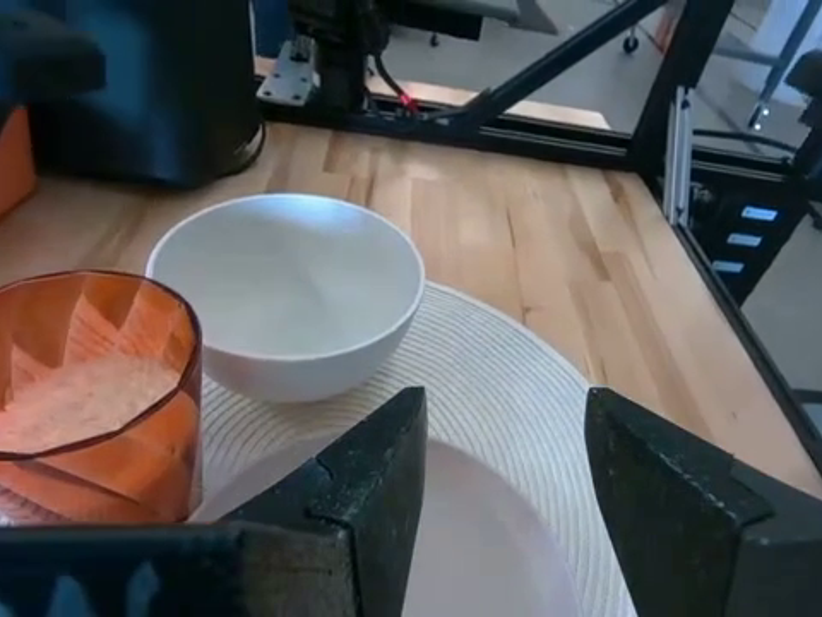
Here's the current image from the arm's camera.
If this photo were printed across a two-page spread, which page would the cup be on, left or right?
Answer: left
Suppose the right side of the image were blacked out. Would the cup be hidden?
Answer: no
